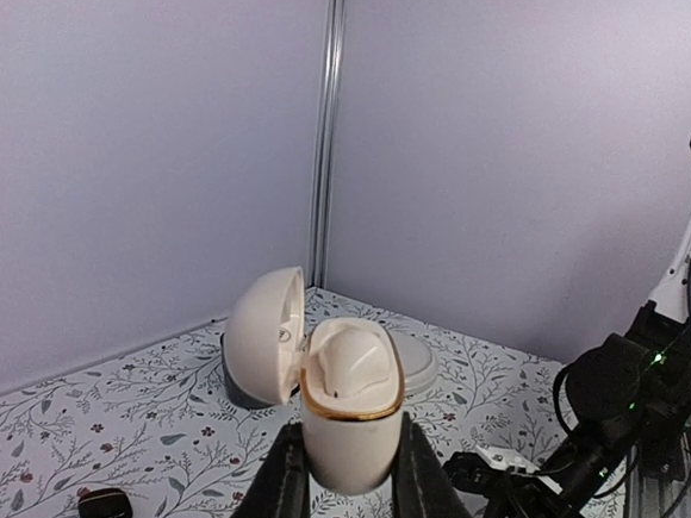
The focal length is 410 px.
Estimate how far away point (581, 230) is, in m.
0.650
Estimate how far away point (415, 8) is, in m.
0.763
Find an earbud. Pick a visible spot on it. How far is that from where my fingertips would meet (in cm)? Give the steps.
Where the fingertips would meet: pixel (350, 440), depth ≈ 9.4 cm
Earbud: pixel (354, 359), depth ≈ 8.1 cm
Ahead = object depth - fingertip depth = 8.1 - 9.4 = -1.3 cm
Right of the fingertips ≈ 0.1 cm
Down from the fingertips ≈ -2.6 cm
Straight-line distance = √(ahead² + right² + down²) = √((-1.3)² + 0.1² + (-2.6)²) = 2.9 cm
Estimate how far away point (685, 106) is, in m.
0.505
